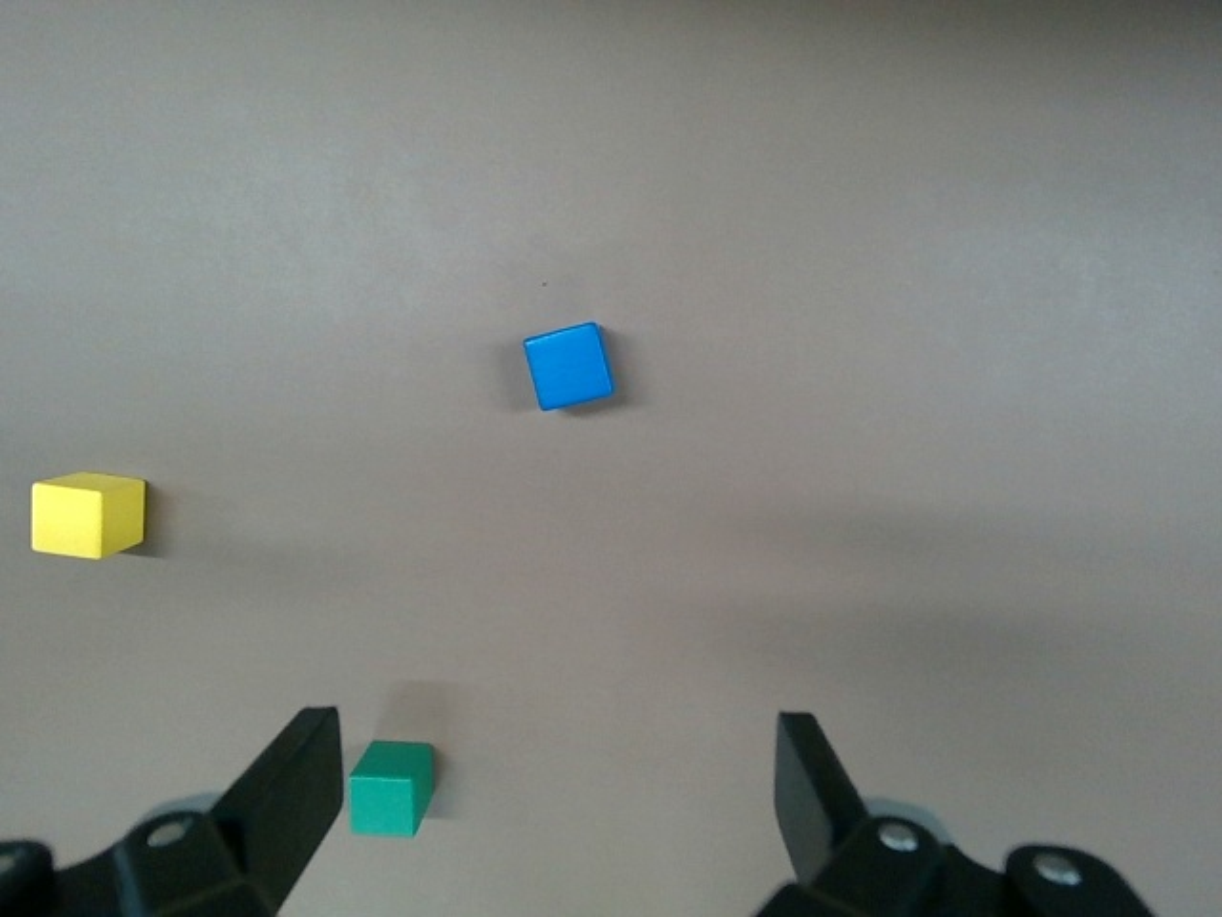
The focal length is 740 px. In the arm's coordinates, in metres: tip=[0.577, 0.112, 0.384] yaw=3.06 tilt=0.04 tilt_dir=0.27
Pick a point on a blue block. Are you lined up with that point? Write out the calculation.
Blue block: at (569, 371)
Going straight down, the gripper lands at: (616, 473)
Offset right in the image ≈ -0.028 m
Offset up in the image ≈ 0.076 m
Image right, in the arm's axes = (cos(yaw), sin(yaw)) = (cos(3.06), sin(3.06)) = (-0.997, 0.082)
Image up, in the arm's axes = (-sin(yaw), cos(yaw)) = (-0.082, -0.997)
Move = offset right · image right + offset up · image up = -0.028 · (-0.997, 0.082) + 0.076 · (-0.082, -0.997) = (0.022, -0.078) m
Goal = tip + move = (0.577, 0.112) + (0.022, -0.078) = (0.599, 0.034) m
Distance to move = √(0.022² + (-0.078)²) = 0.081 m
Lined up (within 0.02 m)? 0.081 ≥ 0.02, so no
